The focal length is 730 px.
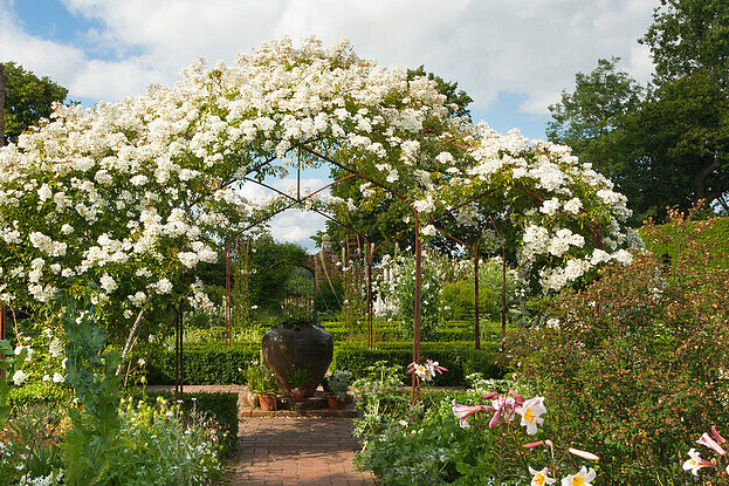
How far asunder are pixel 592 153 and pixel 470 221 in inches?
988

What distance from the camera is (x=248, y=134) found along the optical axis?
6.99m

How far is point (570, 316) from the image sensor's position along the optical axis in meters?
3.82

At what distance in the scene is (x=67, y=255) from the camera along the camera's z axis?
6.86 m

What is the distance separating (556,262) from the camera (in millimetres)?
8079

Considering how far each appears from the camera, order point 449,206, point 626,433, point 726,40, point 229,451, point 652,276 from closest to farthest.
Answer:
1. point 626,433
2. point 652,276
3. point 229,451
4. point 449,206
5. point 726,40

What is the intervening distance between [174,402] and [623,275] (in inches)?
175

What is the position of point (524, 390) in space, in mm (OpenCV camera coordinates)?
(871, 813, 4145)

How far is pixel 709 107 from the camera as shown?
30225mm

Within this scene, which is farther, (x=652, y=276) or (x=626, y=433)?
(x=652, y=276)

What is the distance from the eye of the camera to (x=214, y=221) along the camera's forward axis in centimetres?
690

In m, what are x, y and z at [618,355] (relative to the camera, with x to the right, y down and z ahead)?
(1.14, 0.51, 3.47)

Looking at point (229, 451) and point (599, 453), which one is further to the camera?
point (229, 451)

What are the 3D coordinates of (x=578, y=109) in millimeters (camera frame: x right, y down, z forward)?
(9718, -6125, 34966)

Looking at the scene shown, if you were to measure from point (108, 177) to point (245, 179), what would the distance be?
1.35 metres

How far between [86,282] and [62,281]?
0.43m

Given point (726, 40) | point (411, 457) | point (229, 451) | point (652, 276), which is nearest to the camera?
point (652, 276)

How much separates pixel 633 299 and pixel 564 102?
33.6 m

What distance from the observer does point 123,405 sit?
20.7 ft

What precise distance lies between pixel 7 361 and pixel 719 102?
3105 centimetres

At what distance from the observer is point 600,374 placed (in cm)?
339

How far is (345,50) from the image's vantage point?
30.3ft

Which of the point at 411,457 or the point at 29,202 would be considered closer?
the point at 411,457
